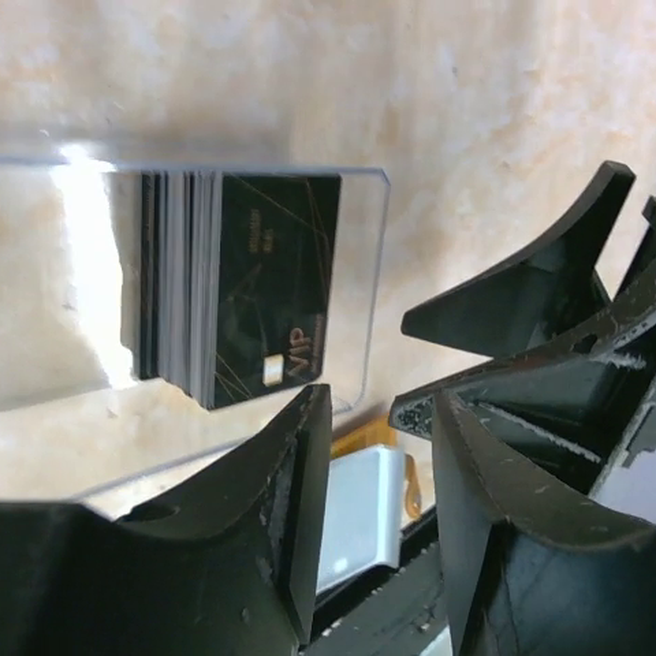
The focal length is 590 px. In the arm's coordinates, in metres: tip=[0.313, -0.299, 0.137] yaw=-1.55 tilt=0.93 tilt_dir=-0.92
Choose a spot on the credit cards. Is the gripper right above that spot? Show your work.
Credit cards: pixel (258, 282)
Where the gripper would land: (188, 318)
Offset right in the picture ≈ 0.023 m
Offset up in the picture ≈ 0.011 m
Picture right, in the arm's axes = (cos(yaw), sin(yaw)) = (cos(-1.55), sin(-1.55)) = (0.021, -1.000)
Picture up, in the arm's axes = (-sin(yaw), cos(yaw)) = (1.000, 0.021)
Move = offset right × picture right + offset up × picture up = 0.023 × (0.021, -1.000) + 0.011 × (1.000, 0.021) = (0.011, -0.023) m
New position = tip + move = (0.313, -0.299) + (0.011, -0.023) = (0.324, -0.322) m
Length of the move = √(0.011² + (-0.023)²) = 0.025 m
Lined up (within 0.02 m)? 0.025 ≥ 0.02, so no
